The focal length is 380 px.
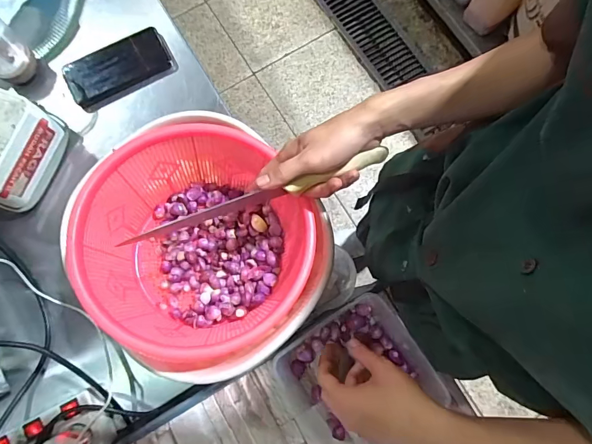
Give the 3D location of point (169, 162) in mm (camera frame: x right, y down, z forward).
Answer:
(-161, -75, 483)

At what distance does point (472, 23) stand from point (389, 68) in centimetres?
32.9

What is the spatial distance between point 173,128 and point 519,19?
48.82 inches

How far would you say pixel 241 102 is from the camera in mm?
1516

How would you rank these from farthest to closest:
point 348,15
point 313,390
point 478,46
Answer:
point 348,15 → point 478,46 → point 313,390

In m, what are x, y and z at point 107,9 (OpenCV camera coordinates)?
(-0.333, -0.377, 0.671)

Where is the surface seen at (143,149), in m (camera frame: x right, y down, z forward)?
(-0.177, -0.084, 0.437)

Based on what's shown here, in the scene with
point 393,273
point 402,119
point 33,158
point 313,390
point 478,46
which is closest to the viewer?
point 402,119

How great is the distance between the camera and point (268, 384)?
0.503 metres

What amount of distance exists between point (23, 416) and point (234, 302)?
31.7cm

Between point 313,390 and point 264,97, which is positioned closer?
point 313,390

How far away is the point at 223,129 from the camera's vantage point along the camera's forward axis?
1.471ft

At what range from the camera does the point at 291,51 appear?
1.558 m

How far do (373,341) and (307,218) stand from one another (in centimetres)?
19.9

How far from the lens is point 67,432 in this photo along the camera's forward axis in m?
0.470

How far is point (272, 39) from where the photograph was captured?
156.7 centimetres

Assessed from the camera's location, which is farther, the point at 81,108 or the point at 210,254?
the point at 81,108

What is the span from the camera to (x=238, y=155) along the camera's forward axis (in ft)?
1.570

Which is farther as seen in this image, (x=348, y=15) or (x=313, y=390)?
(x=348, y=15)

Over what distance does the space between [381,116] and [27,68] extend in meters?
0.579

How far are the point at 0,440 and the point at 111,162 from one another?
0.392m

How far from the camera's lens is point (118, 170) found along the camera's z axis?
434 mm

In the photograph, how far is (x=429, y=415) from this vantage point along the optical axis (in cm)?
35.4
